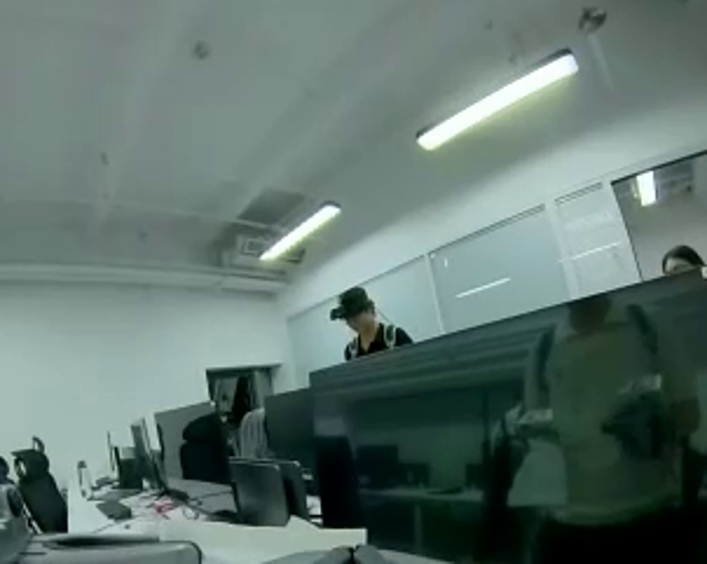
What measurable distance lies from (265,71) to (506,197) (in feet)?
7.00

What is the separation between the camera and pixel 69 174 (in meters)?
2.77

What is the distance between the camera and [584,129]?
2.48m

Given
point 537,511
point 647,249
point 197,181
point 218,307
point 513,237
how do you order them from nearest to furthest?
point 537,511, point 647,249, point 513,237, point 197,181, point 218,307

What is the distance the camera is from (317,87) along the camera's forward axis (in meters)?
2.88

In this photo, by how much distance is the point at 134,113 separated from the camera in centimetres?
254.4

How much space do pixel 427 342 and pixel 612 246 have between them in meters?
2.60

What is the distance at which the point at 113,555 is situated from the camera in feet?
0.40

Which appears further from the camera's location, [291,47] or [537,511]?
[291,47]

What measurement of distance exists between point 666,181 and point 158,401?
5.21 m

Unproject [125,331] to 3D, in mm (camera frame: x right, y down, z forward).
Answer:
(-2615, 451, 3644)

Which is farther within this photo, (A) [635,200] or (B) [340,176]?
(B) [340,176]

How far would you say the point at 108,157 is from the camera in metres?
2.81

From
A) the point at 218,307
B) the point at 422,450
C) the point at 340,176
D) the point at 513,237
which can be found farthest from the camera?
the point at 218,307

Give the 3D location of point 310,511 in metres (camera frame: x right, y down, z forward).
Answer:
(-0.139, 0.700, 0.931)

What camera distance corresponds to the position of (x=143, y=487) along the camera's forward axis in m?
1.87

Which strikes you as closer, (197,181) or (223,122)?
(223,122)

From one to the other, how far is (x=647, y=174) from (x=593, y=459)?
2904 millimetres

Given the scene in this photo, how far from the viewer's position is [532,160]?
2.76 meters

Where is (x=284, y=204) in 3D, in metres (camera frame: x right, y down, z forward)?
(-0.820, -0.941, 4.308)

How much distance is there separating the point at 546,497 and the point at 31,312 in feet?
14.96

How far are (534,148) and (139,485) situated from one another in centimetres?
393.3

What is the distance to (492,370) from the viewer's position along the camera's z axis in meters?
0.39
